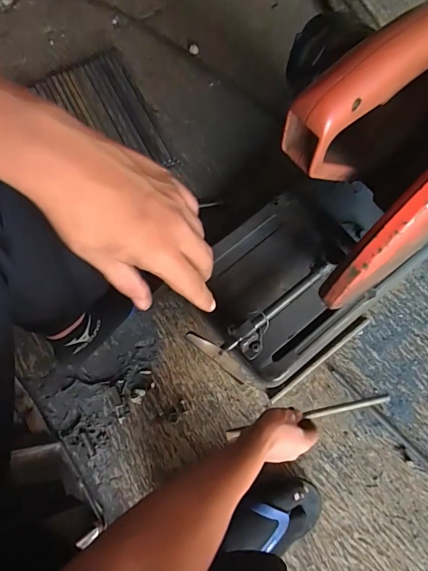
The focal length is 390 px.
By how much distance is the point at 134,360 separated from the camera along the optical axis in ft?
2.288

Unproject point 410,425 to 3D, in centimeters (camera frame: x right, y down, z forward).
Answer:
(34.0, 24.5, 63.2)

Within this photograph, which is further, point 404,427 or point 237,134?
point 237,134

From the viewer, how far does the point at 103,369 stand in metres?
0.695

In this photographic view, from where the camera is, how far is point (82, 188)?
0.767ft

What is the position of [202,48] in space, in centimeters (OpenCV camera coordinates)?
(-2.3, -50.4, 89.0)

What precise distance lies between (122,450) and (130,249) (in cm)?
51.6

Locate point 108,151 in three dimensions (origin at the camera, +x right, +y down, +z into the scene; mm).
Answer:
(-63, -79, 245)

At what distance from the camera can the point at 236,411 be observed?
660mm

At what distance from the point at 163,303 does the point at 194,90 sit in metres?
0.472

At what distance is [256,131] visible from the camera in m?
0.787

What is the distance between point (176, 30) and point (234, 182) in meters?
0.416

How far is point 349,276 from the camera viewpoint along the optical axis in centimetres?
34.4

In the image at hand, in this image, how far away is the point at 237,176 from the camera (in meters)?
0.776

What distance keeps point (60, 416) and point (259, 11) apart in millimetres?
947

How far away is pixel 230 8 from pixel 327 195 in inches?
20.80

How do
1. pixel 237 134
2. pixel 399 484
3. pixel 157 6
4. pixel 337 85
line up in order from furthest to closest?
pixel 157 6 > pixel 237 134 > pixel 399 484 > pixel 337 85

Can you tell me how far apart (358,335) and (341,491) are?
0.881 feet

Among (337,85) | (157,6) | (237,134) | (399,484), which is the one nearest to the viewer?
(337,85)

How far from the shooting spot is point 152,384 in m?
0.678

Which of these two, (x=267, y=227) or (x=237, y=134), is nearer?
(x=267, y=227)

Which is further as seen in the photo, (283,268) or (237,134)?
(237,134)

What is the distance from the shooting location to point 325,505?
601mm
